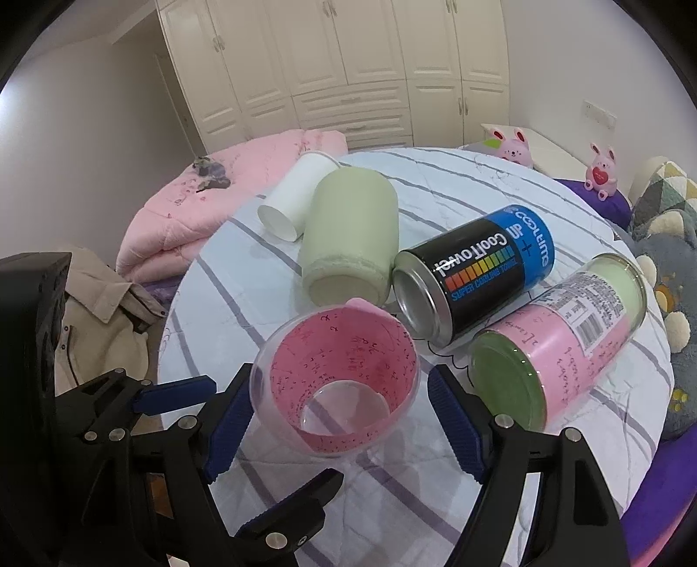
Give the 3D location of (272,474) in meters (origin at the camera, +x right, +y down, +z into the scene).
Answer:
(-0.042, 0.102, 0.129)

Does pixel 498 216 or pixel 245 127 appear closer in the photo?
pixel 498 216

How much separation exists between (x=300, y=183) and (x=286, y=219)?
0.042 meters

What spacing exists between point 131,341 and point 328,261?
74.4cm

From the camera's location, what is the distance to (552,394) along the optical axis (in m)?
0.081

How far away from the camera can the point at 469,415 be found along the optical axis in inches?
2.95

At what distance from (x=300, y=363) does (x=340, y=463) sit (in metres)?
0.062

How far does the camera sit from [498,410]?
0.118 meters

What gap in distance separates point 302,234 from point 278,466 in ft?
0.725

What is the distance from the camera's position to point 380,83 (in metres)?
1.368

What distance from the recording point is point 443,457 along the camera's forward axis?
0.122m

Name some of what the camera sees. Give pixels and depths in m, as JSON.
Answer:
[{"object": "cup", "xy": [335, 374], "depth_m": 0.157}, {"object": "can", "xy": [474, 271], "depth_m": 0.133}, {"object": "pink-label jar", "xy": [553, 340], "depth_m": 0.090}]

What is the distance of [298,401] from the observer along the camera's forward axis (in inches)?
5.63

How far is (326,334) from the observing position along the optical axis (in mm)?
132

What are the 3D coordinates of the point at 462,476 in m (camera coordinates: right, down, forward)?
(0.063, 0.095, 0.111)

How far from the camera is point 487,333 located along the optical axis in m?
0.117

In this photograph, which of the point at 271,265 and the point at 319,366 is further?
the point at 271,265
